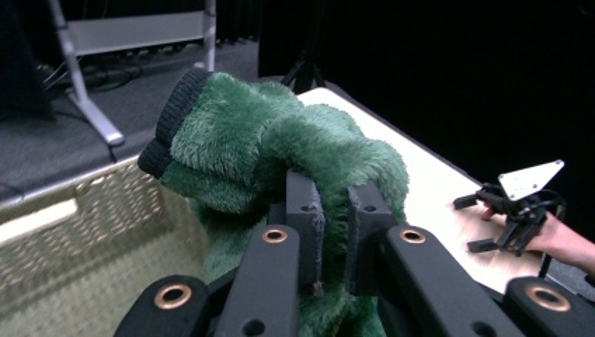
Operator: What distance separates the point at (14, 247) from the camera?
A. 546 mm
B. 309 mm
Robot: B
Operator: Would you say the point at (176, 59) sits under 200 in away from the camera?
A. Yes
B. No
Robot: A
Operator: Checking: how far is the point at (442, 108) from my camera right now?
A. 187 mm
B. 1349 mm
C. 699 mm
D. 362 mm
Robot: B
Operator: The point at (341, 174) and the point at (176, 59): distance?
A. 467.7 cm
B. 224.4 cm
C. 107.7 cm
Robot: B
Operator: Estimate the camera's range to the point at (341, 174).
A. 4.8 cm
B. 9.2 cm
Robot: B
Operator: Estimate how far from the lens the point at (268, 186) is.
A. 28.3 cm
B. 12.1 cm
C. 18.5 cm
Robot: B
